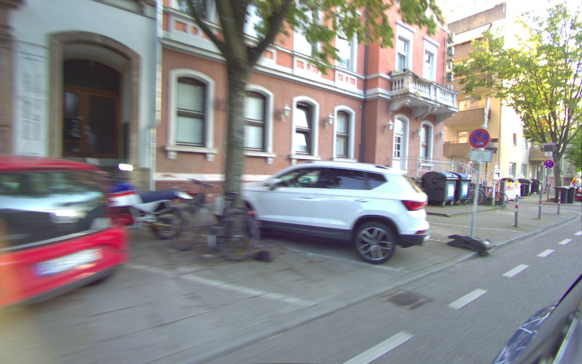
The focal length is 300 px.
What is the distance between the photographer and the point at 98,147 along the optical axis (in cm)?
898

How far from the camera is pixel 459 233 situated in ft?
24.8

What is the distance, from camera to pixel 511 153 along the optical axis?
26.4m

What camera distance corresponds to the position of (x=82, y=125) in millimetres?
8731

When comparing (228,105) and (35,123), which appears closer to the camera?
(228,105)

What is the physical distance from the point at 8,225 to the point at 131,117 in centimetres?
627

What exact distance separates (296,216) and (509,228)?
672 cm

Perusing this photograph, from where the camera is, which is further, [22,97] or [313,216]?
[22,97]

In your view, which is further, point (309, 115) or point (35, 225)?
point (309, 115)

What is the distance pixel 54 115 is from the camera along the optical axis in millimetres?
7097

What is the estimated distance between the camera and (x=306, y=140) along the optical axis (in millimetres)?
12526

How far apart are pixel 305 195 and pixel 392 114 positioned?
34.0 ft

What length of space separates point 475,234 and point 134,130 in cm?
924

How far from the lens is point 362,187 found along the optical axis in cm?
515

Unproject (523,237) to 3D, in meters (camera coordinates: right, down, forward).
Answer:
(6.05, 1.45, 7.69)

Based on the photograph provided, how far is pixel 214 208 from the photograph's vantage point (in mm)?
4847

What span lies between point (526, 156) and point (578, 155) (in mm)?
12229

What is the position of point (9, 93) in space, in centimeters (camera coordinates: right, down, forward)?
(-604, -177, 655)

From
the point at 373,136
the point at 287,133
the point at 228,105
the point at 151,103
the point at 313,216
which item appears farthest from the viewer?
the point at 373,136

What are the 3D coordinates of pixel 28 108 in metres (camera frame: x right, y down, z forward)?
(-5.85, -1.53, 6.81)

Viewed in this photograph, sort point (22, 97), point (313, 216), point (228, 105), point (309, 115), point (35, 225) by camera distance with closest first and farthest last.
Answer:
point (35, 225)
point (228, 105)
point (313, 216)
point (22, 97)
point (309, 115)

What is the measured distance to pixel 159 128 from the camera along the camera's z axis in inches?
338

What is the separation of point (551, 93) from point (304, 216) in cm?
2203
